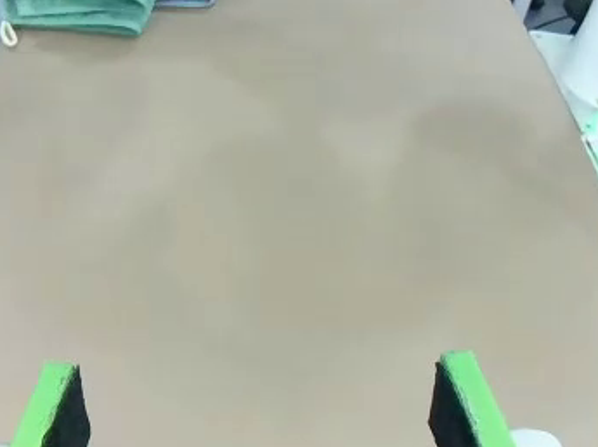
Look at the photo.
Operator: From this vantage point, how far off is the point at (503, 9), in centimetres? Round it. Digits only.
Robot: 72
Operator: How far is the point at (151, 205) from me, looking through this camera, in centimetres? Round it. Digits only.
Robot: 47
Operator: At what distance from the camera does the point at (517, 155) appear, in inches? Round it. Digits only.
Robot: 22
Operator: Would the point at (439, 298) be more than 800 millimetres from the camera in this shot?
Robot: No.
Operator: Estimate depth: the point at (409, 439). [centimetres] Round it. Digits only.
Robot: 38
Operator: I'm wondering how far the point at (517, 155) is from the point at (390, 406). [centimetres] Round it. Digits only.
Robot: 28
